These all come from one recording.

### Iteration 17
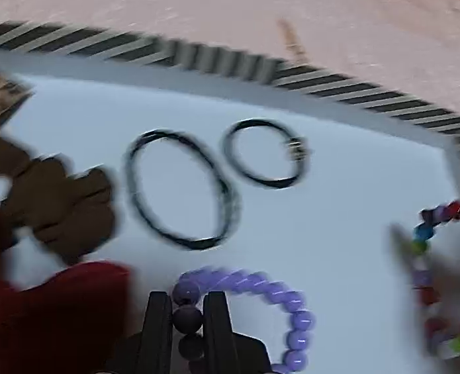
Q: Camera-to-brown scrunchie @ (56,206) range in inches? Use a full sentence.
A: Measured from the camera, the brown scrunchie @ (56,206) is 6 inches away.
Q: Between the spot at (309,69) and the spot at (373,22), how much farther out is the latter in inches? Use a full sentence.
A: How much farther the spot at (373,22) is than the spot at (309,69) from the camera: 6 inches.
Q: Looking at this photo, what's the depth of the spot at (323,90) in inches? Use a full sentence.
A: Seen from the camera, the spot at (323,90) lies at a depth of 9 inches.

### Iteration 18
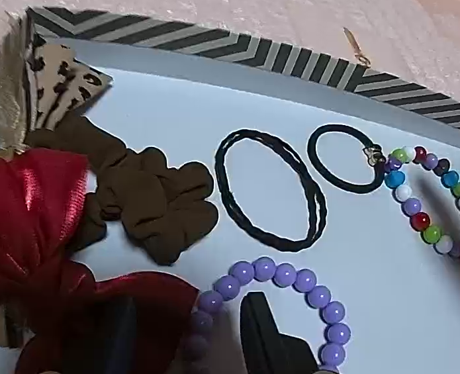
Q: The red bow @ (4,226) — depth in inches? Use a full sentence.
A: In this image, the depth of the red bow @ (4,226) is roughly 4 inches.
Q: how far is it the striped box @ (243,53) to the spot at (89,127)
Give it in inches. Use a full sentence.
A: The Euclidean distance from the striped box @ (243,53) to the spot at (89,127) measures 4 inches.
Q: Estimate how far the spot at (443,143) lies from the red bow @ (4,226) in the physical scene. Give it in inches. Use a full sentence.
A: In the real scene, the red bow @ (4,226) and the spot at (443,143) are separated by 10 inches, point to point.

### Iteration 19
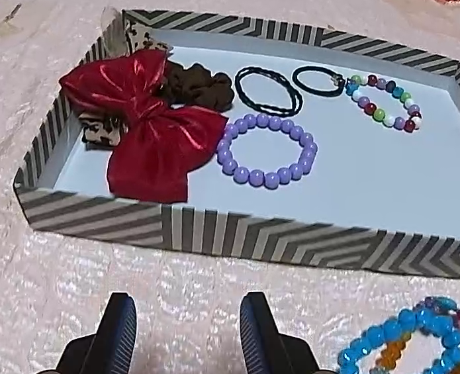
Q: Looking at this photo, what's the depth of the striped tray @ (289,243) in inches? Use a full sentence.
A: The camera is separated from the striped tray @ (289,243) by 8 inches.
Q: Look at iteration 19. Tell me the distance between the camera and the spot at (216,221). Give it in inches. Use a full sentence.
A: The spot at (216,221) lies at roughly 7 inches from the camera.
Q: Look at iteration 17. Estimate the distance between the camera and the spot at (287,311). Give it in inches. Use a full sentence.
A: From where the picture was taken, the spot at (287,311) is about 7 inches away.
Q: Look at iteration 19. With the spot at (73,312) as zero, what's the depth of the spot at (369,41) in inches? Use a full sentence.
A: The distance from the camera to the spot at (369,41) minus the distance to the spot at (73,312) comes out to 6 inches.
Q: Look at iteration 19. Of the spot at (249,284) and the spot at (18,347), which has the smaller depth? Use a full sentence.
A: The nearer to the camera, of the spot at (249,284) and the spot at (18,347), is the spot at (18,347).
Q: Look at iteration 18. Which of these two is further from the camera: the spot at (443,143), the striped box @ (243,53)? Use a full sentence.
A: Between the striped box @ (243,53) and the spot at (443,143), the one that lies farther from the camera is the spot at (443,143).
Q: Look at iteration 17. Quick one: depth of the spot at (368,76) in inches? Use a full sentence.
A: The distance between the lens and the spot at (368,76) is 12 inches.
